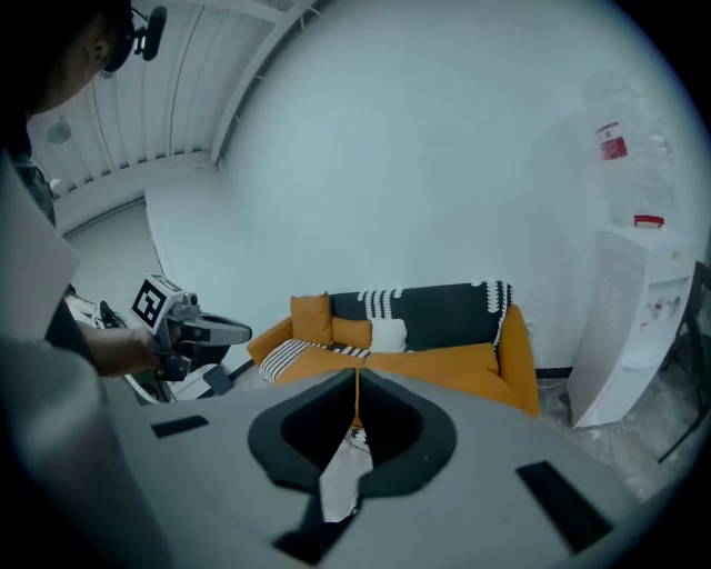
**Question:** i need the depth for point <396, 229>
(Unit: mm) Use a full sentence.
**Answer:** From the viewpoint of this photo, point <396, 229> is 806 mm away.

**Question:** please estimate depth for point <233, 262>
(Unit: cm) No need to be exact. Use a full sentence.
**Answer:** Point <233, 262> has a depth from the camera of 180 cm.

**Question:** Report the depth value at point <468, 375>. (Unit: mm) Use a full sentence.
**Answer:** The distance between the lens and point <468, 375> is 370 mm.

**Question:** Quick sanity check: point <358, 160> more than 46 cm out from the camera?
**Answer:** yes

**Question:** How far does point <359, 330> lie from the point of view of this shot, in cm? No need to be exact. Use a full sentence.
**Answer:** The camera is separated from point <359, 330> by 100 cm.

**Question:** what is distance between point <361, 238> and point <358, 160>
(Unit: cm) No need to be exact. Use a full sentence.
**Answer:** From point <361, 238> to point <358, 160> it is 43 cm.

